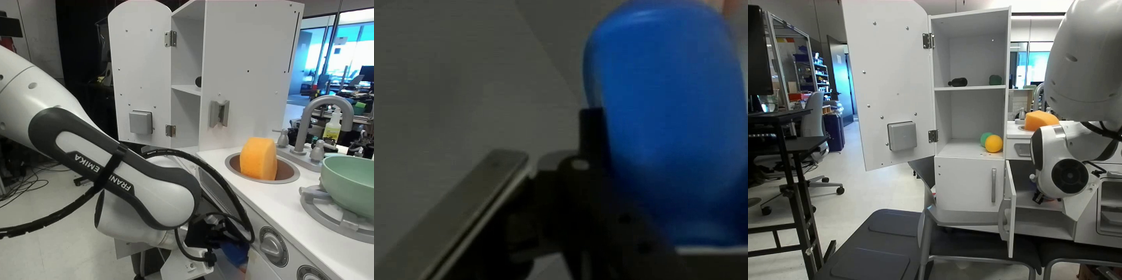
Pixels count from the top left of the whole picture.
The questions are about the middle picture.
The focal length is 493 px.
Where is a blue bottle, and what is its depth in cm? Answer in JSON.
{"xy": [663, 57], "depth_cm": 13.8}
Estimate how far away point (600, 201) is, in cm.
10.5
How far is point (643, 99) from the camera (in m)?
0.137
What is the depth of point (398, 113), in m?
0.348
